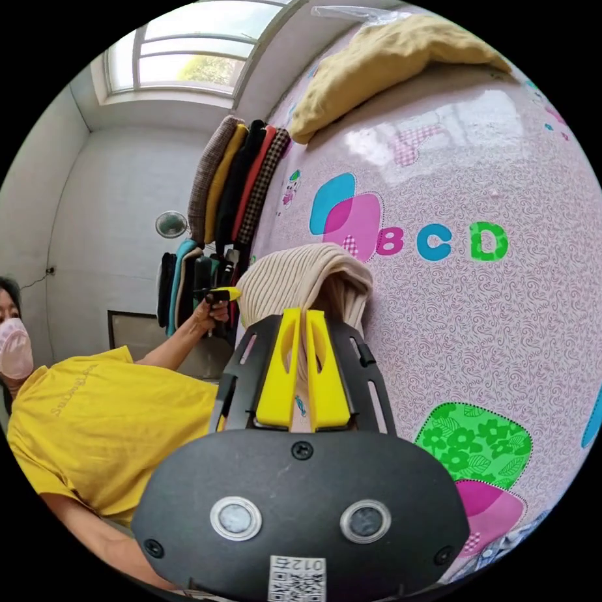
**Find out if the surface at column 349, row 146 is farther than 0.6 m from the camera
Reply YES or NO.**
NO

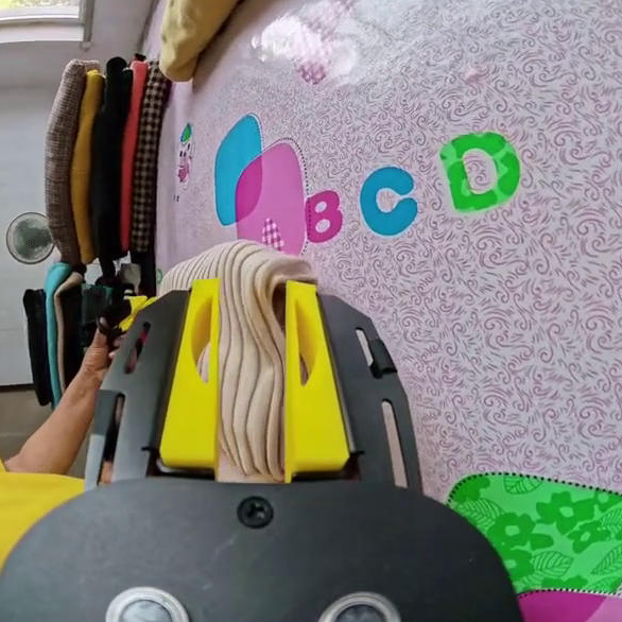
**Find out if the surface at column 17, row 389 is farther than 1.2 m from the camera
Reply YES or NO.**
YES

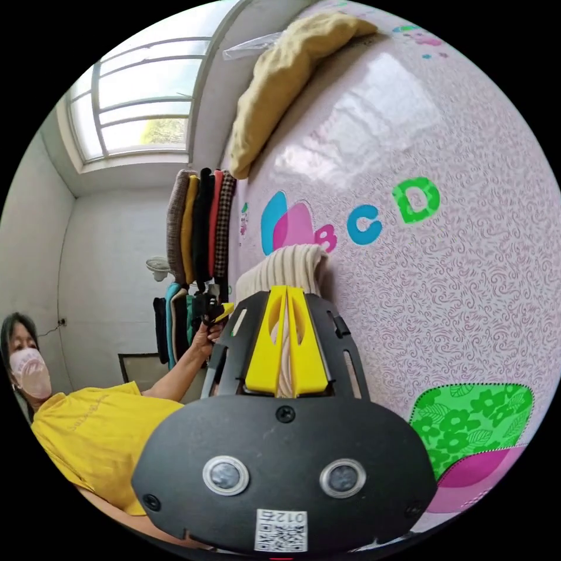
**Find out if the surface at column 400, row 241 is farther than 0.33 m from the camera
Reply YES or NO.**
NO

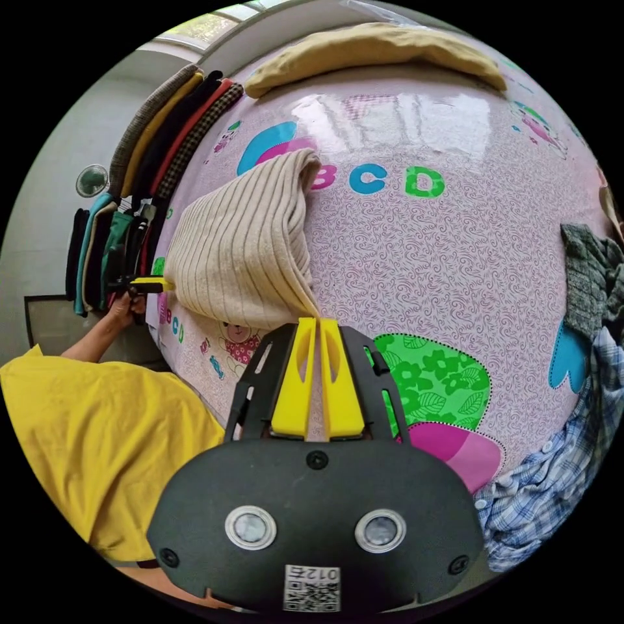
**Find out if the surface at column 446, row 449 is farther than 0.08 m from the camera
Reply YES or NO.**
YES

